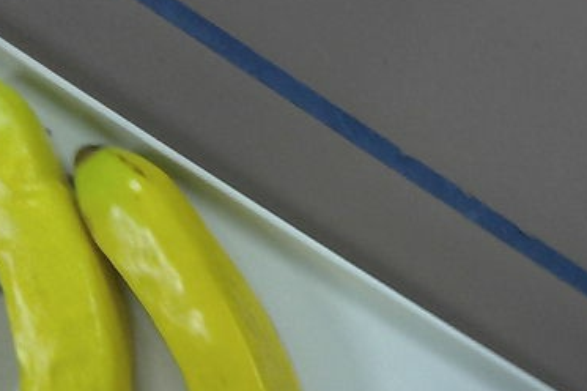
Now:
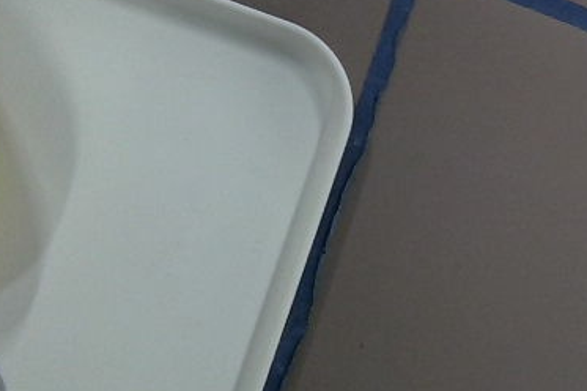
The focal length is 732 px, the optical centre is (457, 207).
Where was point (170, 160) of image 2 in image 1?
out of view
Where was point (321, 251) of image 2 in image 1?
out of view
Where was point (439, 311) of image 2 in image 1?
out of view
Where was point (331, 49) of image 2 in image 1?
out of view
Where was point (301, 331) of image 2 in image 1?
out of view
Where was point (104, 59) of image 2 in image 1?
out of view
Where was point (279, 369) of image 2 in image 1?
out of view
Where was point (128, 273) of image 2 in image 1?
out of view
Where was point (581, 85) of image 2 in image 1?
out of view
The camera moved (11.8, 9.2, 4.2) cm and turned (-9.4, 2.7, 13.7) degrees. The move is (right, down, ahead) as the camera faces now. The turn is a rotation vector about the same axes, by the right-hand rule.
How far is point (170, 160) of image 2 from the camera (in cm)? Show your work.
Same point in image 1: out of view, so can't triangulate
Estimated depth ≈ 28.5 cm
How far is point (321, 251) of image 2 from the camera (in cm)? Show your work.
Same point in image 1: out of view, so can't triangulate
Estimated depth ≈ 30.0 cm
